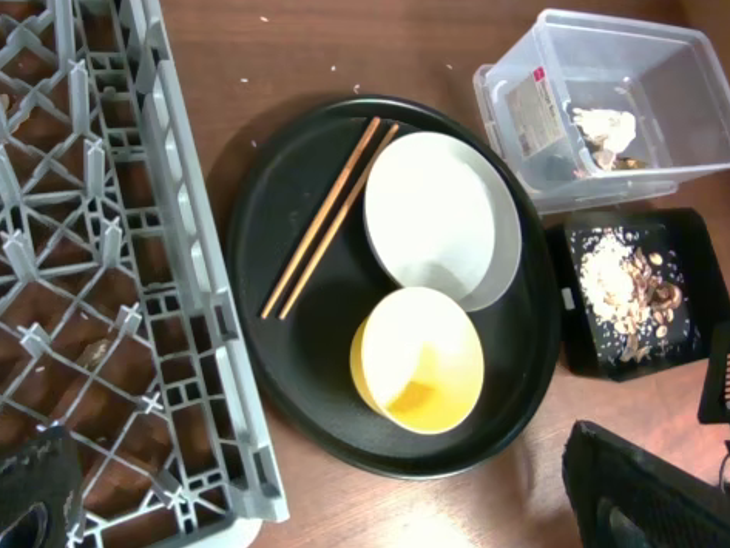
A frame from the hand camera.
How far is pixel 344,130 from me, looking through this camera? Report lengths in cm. 49.4 centimetres
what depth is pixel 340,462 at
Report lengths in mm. 415 millimetres
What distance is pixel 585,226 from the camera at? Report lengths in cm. 62.4 centimetres
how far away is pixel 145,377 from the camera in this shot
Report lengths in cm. 34.2 centimetres
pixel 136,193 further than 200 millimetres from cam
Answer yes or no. Yes
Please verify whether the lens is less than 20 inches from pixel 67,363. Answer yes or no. Yes
